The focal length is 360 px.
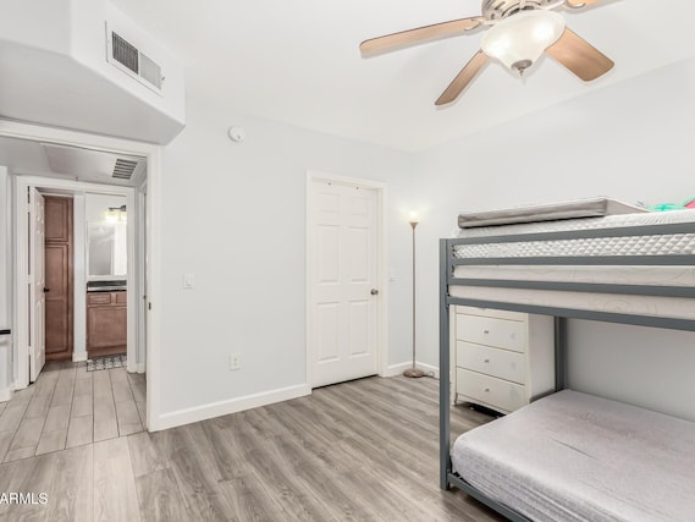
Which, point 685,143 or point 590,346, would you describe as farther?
point 590,346

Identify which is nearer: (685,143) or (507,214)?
(507,214)

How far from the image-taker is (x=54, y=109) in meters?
2.11

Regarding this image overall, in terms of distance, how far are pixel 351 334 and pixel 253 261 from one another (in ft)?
4.38

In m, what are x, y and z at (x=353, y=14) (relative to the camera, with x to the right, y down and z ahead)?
(0.03, -1.26, 1.86)

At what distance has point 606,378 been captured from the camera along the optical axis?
8.55 feet

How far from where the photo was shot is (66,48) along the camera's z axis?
1542 mm

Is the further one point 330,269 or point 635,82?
point 330,269

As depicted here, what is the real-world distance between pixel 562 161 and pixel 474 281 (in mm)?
1718

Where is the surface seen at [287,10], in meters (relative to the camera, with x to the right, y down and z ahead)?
(-0.30, -1.27, 1.85)

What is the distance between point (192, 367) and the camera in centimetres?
285

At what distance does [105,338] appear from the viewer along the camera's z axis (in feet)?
16.3

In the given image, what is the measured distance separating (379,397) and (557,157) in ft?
8.38

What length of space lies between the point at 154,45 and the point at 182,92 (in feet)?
1.01

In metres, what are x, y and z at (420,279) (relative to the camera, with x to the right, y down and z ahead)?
(0.83, 0.21, 4.08)

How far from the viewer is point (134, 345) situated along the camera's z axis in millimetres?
4258

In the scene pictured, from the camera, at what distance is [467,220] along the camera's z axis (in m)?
1.97

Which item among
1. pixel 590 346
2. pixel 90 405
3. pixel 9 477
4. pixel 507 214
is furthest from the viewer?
pixel 90 405

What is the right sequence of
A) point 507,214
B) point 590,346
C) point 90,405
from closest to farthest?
point 507,214 → point 590,346 → point 90,405

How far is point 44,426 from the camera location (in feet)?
9.29

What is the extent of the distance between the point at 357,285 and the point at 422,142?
168cm

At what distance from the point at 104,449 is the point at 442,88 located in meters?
3.44

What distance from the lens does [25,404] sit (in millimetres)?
3284
